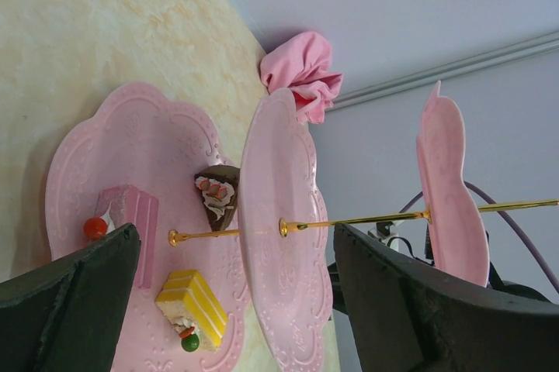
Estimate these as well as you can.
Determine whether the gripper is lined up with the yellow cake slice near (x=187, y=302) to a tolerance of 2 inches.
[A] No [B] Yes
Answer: A
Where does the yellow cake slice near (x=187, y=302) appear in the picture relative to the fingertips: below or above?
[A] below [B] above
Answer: A
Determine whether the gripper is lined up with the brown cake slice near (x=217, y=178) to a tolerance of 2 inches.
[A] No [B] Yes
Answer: A
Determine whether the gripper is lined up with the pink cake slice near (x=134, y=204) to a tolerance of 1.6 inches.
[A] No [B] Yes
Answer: A
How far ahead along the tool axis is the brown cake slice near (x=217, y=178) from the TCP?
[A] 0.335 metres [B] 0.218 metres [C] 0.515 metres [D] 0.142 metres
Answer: D
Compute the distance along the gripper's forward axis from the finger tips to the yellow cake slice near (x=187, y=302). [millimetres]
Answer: 14 millimetres
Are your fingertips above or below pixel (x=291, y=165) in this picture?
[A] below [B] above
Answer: A
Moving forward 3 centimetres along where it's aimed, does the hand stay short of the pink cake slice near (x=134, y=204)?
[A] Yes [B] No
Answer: A
